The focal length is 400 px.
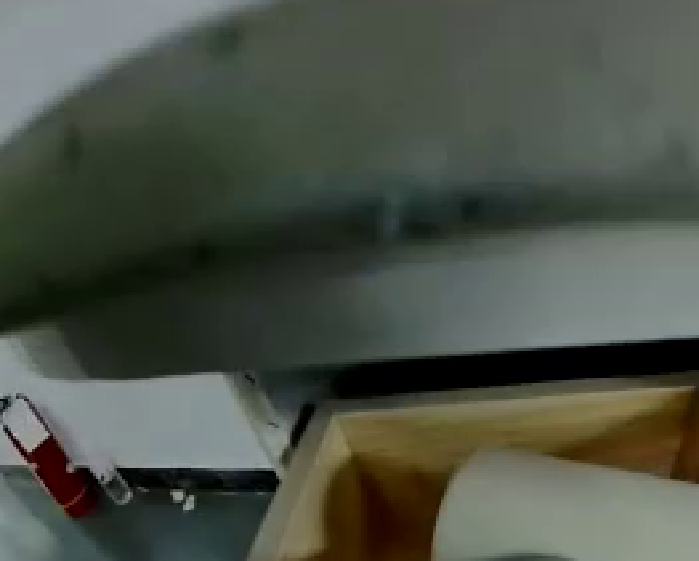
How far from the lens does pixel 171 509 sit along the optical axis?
1244 mm

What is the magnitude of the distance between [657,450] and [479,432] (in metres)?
0.107

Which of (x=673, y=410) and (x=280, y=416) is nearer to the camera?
(x=673, y=410)

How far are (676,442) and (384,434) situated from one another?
0.562 feet

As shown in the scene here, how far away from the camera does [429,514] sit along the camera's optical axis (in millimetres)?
225

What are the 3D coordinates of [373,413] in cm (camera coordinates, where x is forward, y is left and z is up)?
(21.3, -1.1, -7.1)

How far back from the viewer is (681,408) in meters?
0.154

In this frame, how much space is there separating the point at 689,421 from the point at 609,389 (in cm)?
5.2

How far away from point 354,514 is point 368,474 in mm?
27

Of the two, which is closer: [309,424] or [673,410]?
[673,410]

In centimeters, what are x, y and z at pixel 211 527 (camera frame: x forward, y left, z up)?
(110.6, 47.2, -70.7)

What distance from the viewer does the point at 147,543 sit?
112.6 centimetres

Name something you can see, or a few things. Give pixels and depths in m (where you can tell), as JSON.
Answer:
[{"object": "open wooden drawer", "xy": [312, 514], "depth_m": 0.173}, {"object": "white hair dryer", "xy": [599, 533]}]

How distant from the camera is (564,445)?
18.1cm

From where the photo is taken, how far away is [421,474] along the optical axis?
0.217 m

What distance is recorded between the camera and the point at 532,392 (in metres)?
0.184

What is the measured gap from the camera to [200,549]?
1034mm
